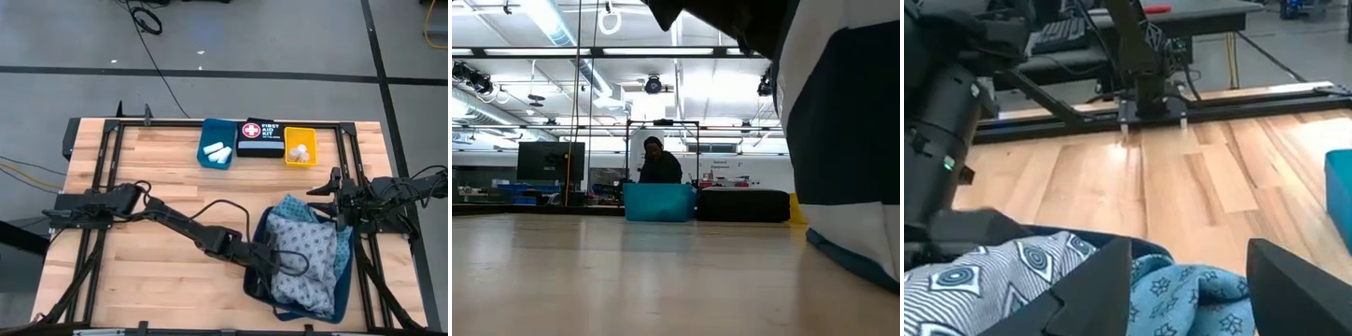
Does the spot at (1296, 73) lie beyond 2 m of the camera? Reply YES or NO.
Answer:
YES.
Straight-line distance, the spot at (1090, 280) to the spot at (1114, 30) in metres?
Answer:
1.084 m.
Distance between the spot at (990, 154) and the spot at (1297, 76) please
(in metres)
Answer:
3.646 m.
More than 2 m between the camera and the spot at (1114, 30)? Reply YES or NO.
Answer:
NO.
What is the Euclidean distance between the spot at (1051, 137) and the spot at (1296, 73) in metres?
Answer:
3.660 m.
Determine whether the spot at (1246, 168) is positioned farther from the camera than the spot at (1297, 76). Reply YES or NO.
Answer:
NO.
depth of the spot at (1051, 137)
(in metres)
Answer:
0.777 m.
